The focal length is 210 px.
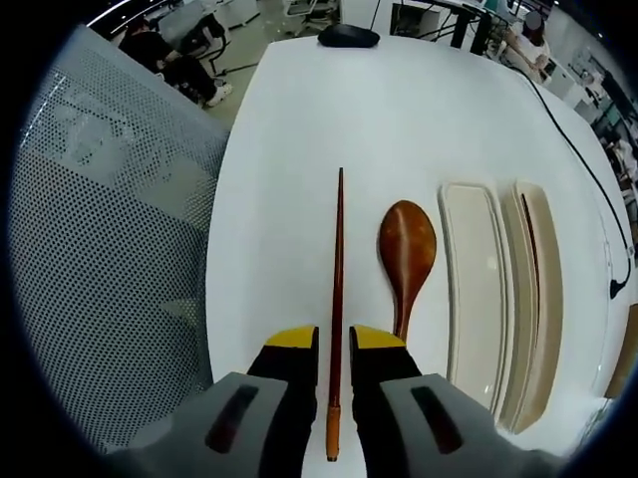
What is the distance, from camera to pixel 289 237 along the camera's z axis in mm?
147

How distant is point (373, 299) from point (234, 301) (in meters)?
0.097

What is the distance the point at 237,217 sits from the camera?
0.155 metres

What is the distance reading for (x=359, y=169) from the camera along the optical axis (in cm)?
16.0

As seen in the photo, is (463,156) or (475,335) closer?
(475,335)

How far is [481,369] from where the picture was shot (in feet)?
0.339

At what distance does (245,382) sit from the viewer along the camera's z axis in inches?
2.18

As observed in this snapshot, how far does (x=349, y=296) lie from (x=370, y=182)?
0.279 feet

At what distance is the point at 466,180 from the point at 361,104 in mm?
127

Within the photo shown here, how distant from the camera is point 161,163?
0.432ft

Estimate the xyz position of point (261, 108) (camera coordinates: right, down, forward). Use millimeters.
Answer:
(-76, -139, 196)

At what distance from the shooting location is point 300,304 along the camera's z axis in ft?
0.434

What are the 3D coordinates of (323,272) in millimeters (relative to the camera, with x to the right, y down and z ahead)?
(-4, 26, 138)

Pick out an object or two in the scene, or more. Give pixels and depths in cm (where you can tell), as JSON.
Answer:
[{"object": "black mouse", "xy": [349, 36]}, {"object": "cutlery case", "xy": [543, 300]}, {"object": "black cable", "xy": [587, 167]}, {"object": "white desk", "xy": [299, 119], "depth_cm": 18.3}, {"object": "mesh-backed chair", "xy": [100, 248]}]

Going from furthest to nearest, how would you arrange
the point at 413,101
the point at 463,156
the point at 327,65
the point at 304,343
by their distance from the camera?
1. the point at 327,65
2. the point at 413,101
3. the point at 463,156
4. the point at 304,343

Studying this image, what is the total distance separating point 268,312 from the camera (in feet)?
0.432

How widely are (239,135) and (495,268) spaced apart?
263 millimetres
